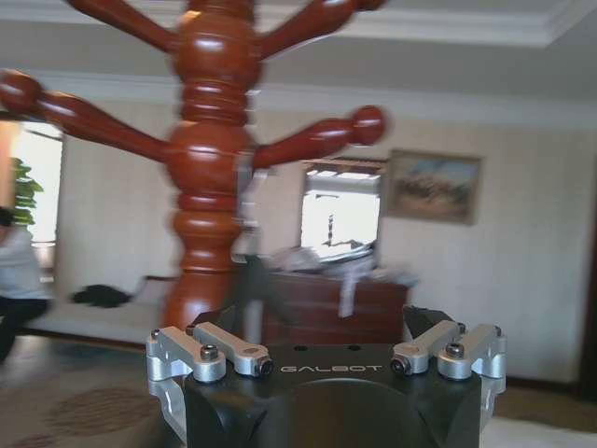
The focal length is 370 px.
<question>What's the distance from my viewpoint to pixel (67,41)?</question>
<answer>Around 2833 mm.</answer>
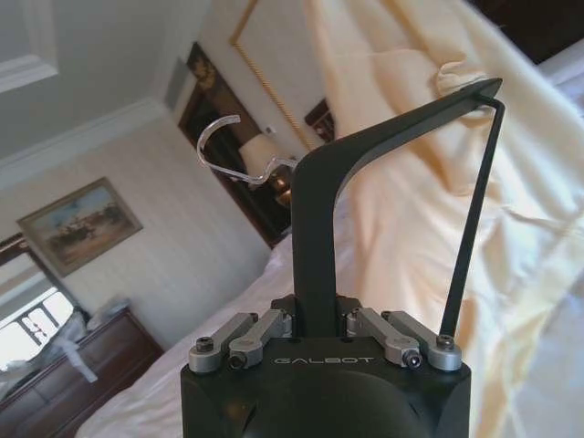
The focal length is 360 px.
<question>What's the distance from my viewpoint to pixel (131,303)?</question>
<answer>Around 3326 mm.</answer>
